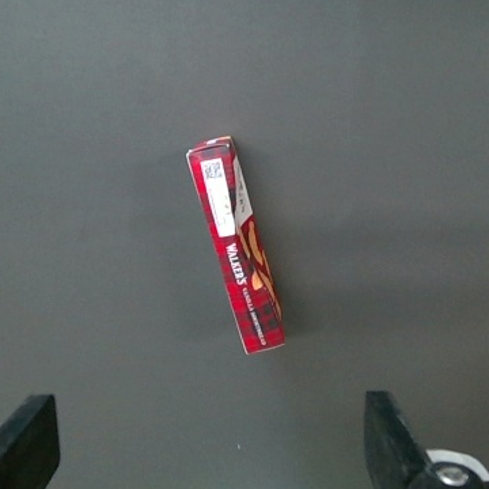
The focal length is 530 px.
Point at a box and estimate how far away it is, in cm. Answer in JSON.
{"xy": [237, 245], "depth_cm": 50.0}
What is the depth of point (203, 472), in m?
0.686
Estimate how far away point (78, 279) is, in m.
0.626
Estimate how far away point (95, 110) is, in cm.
57.9
